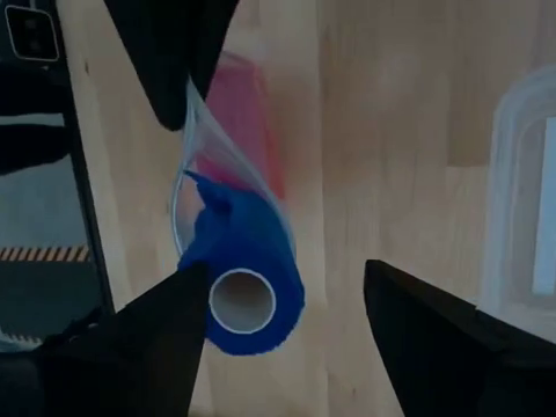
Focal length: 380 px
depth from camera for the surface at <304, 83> around 28.2 cm
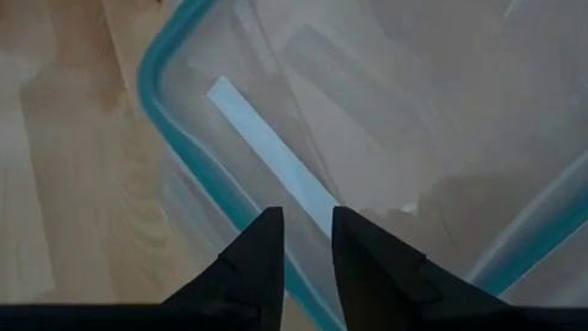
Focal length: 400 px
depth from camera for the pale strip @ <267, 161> around 17.7 cm
